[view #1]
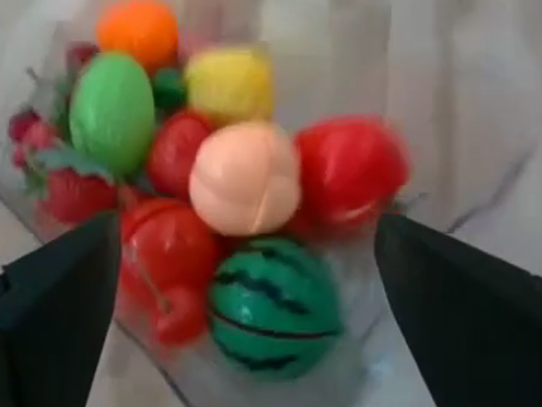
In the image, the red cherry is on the left.
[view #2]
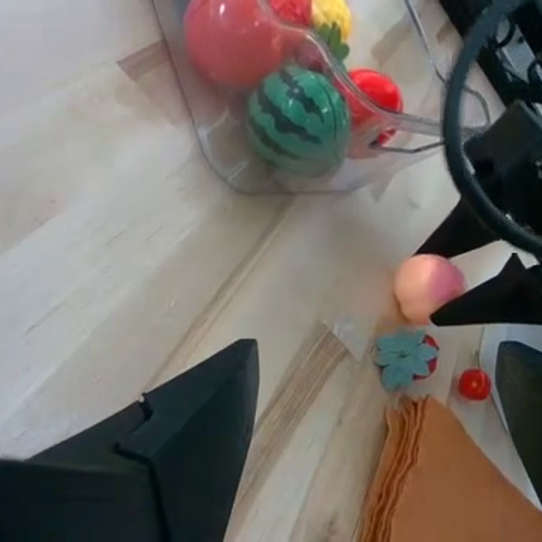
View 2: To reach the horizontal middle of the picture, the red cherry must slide left.
